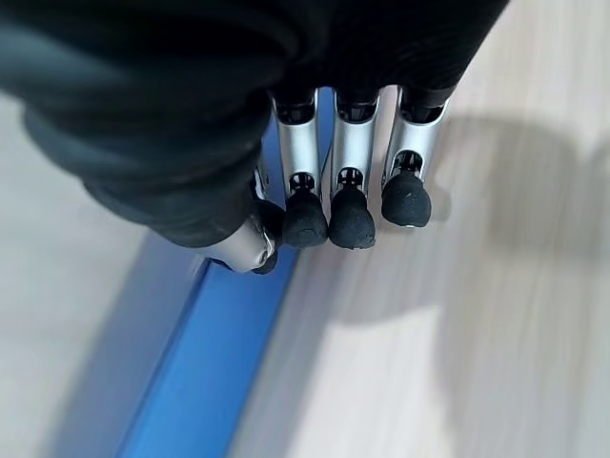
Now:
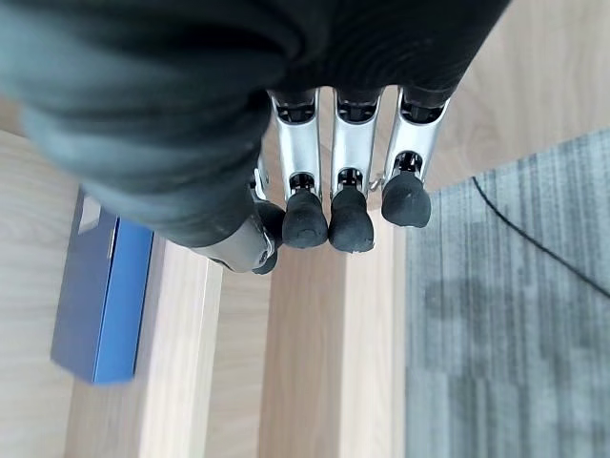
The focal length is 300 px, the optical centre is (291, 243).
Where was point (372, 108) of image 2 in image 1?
on the gripper
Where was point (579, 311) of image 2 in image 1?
out of view
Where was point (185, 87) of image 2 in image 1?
on the gripper
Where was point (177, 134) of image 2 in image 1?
on the gripper
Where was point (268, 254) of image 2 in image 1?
on the gripper
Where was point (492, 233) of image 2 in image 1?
out of view
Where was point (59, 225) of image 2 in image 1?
hidden
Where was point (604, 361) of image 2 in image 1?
out of view
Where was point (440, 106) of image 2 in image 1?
on the gripper
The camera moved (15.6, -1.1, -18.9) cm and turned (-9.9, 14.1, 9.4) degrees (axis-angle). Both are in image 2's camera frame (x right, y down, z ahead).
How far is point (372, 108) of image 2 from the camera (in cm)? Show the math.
In image 1: it moves with the camera, so can't triangulate
Depth ≈ 10.9 cm
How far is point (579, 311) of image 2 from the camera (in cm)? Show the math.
In image 1: out of view, so can't triangulate
Depth ≈ 45.0 cm
